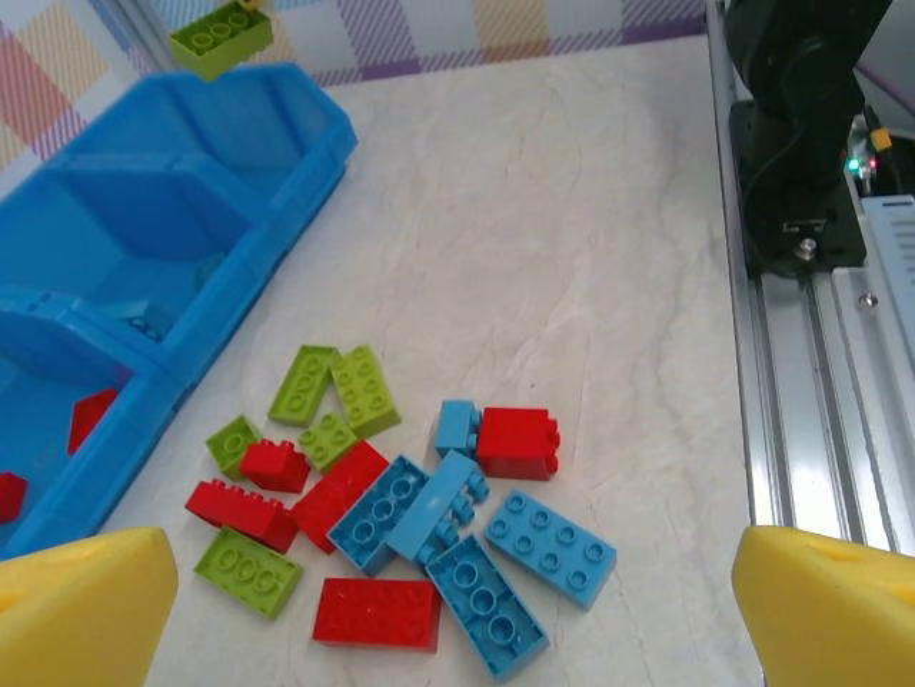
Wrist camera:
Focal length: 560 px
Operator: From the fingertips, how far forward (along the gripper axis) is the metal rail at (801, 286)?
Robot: 0.283 meters.
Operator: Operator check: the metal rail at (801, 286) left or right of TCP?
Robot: Right.
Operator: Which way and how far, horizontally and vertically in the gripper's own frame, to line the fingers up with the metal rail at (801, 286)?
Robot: Right: 0.236 meters; down: 0.056 meters.
